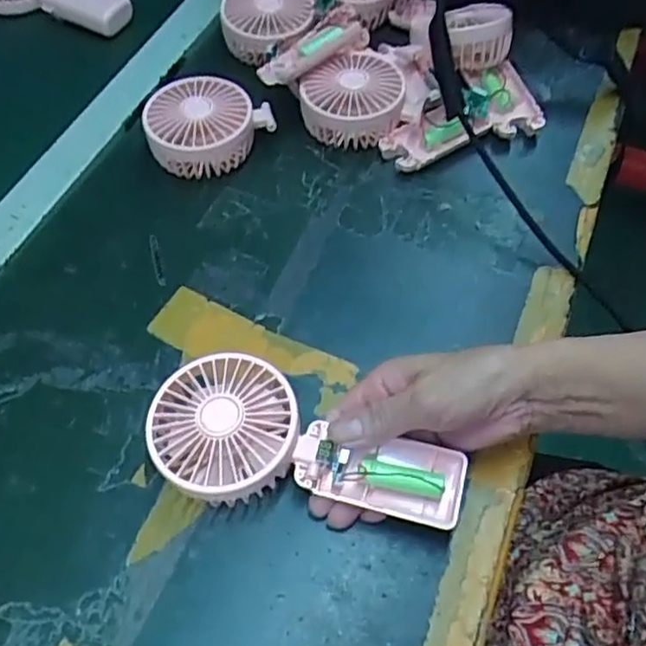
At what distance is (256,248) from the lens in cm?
49.8

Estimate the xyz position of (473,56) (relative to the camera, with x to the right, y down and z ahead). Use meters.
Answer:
(0.133, -0.235, 0.575)

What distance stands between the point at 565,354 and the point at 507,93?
11.74 inches

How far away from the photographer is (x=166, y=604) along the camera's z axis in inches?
14.16

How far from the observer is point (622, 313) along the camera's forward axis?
1.61 m

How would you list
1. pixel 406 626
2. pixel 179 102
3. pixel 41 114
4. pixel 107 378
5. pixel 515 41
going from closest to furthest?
pixel 406 626 → pixel 107 378 → pixel 179 102 → pixel 515 41 → pixel 41 114

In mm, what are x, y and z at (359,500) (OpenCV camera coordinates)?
(21, 100, 367)

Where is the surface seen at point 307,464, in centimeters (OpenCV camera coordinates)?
(-0.9, 8.1, 37.2)

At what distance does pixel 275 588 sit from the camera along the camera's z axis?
365mm

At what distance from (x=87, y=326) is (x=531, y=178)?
0.36 meters

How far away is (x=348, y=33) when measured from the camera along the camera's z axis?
0.57m

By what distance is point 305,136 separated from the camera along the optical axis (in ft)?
1.86

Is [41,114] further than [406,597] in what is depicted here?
Yes

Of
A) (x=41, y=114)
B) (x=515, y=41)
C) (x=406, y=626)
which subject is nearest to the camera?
(x=406, y=626)

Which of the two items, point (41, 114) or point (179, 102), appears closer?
point (179, 102)

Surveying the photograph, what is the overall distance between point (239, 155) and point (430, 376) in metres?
0.28

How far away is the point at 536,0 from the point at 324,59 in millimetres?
232

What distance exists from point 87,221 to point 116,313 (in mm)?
99

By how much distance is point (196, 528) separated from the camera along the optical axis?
381 millimetres

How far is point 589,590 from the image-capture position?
35.5 centimetres

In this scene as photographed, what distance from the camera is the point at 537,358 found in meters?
0.36

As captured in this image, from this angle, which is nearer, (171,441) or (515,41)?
(171,441)

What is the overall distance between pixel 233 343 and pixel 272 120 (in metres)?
0.21
